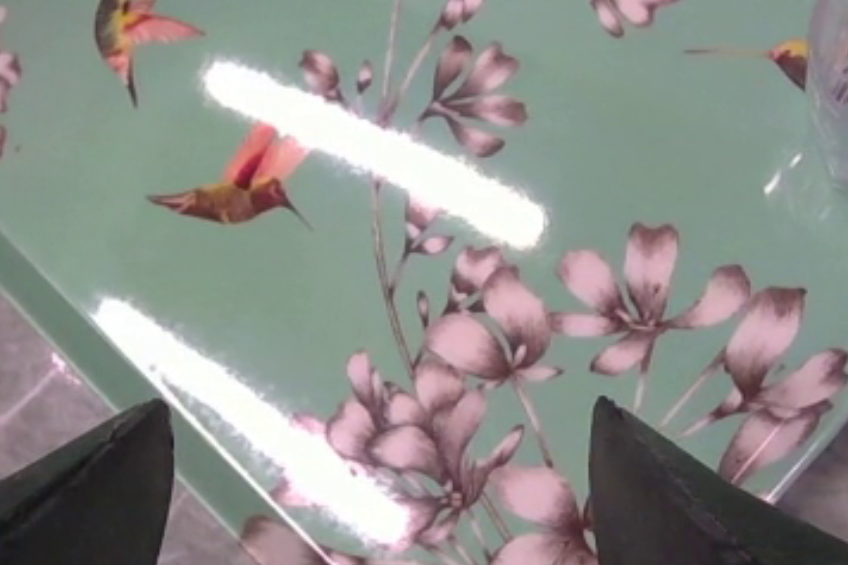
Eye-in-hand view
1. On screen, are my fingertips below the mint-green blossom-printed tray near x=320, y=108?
Yes.
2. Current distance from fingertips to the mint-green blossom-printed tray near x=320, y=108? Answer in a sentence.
From the end effector fingertips to the mint-green blossom-printed tray near x=320, y=108 it is 0.217 meters.
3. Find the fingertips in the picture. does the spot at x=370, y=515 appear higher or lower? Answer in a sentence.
In the picture, the spot at x=370, y=515 appears lower than the fingertips.
